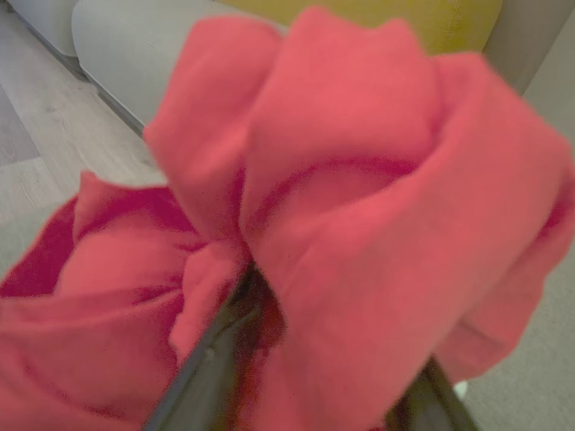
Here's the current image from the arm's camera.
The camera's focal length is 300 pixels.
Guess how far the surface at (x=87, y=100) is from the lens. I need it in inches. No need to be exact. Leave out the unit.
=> 54
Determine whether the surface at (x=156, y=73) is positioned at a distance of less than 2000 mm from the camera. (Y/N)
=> Y
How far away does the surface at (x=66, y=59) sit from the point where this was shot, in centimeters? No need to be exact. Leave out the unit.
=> 175
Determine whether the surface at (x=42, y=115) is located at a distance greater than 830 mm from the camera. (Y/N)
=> Y
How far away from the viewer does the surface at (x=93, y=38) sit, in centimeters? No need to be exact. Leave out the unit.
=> 121
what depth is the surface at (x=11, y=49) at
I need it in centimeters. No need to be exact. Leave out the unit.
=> 185
